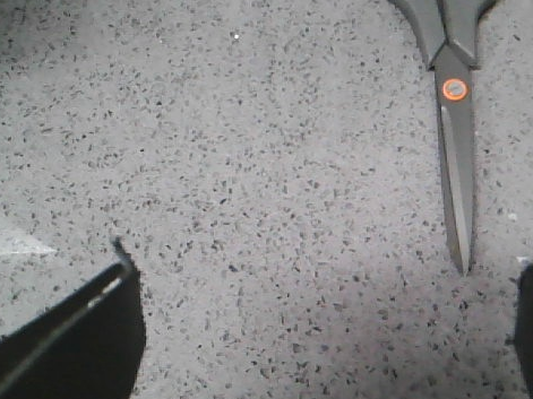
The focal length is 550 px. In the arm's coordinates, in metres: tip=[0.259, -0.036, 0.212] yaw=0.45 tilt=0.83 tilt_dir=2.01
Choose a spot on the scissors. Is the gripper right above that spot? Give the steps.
Scissors: pixel (443, 12)
Where the gripper would land: (341, 359)
Gap right in the picture ~ 0.055 m
Gap up in the picture ~ 0.155 m
Picture right, in the arm's axes = (cos(yaw), sin(yaw)) = (cos(0.45), sin(0.45)) = (0.900, 0.435)
Picture up, in the arm's axes = (-sin(yaw), cos(yaw)) = (-0.435, 0.900)
Move = gap right * picture right + gap up * picture up = 0.055 * (0.900, 0.435) + 0.155 * (-0.435, 0.900) = (-0.018, 0.163) m
Goal = tip + move = (0.259, -0.036) + (-0.018, 0.163) = (0.241, 0.127) m
Length of the move = sqrt((-0.018)**2 + 0.163**2) = 0.164 m
Lined up (within 0.02 m)? 0.164 >= 0.02, so no
